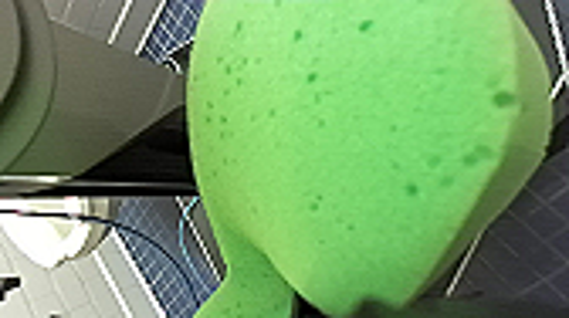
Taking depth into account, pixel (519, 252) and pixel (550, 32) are 0.25 m apart.
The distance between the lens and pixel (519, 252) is 0.34 m.
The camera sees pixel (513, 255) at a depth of 0.35 m.
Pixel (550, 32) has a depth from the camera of 0.32 m.
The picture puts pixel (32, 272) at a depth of 1.09 m.
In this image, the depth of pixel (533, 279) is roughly 0.34 m.
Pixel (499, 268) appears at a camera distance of 0.35 m.
